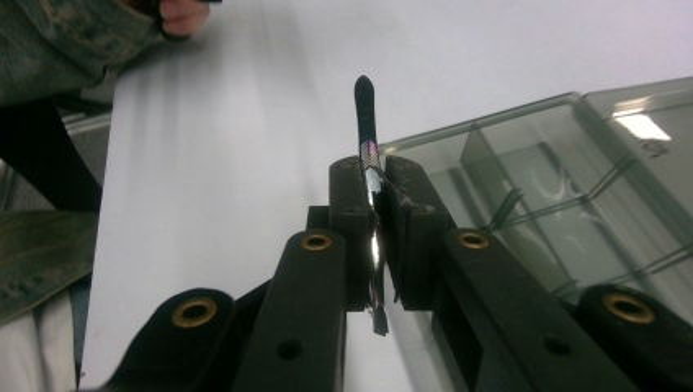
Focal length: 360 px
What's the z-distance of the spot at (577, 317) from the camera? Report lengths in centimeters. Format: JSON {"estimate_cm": 6.0}
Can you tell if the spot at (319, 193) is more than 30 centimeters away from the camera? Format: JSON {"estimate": false}
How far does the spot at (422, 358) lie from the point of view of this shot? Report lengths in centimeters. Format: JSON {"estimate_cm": 17.5}
